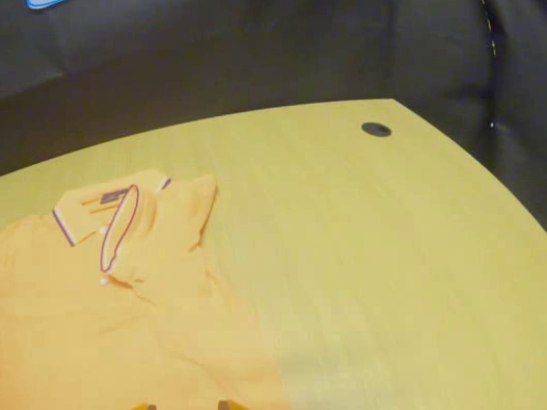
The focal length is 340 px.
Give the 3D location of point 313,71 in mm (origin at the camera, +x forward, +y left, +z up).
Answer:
(617, -96, 304)

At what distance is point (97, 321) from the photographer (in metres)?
0.259

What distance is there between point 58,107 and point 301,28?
0.484m

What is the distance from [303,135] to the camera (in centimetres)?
55.6

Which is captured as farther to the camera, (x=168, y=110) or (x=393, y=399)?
(x=168, y=110)

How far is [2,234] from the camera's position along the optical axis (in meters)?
0.371

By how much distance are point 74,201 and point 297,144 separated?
0.355 metres

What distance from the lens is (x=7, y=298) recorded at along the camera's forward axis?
27.6cm

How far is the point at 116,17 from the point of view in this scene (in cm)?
44.1

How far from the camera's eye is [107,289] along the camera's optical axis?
293 millimetres

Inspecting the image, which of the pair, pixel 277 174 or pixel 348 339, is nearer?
pixel 348 339

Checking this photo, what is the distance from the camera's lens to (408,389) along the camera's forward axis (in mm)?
212

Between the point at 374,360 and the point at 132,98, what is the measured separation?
59.5 centimetres

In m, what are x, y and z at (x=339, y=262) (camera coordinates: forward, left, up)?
(0.325, -0.068, -0.062)

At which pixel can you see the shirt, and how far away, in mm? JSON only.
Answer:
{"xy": [98, 330], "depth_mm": 250}

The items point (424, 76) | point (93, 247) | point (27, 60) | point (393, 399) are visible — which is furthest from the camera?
point (424, 76)

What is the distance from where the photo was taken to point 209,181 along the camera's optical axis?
0.426 m

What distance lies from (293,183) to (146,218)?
0.194 m
